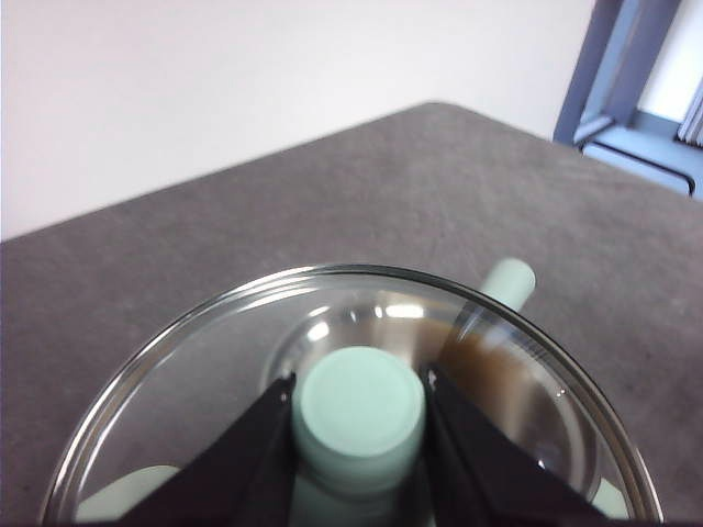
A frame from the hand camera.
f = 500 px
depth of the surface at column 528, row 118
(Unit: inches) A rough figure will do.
49
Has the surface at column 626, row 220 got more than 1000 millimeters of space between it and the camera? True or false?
False.
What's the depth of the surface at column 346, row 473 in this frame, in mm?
100
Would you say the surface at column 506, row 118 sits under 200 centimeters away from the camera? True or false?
True.
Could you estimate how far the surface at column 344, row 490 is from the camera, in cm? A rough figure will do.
10
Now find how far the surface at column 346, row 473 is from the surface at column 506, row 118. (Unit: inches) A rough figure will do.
47
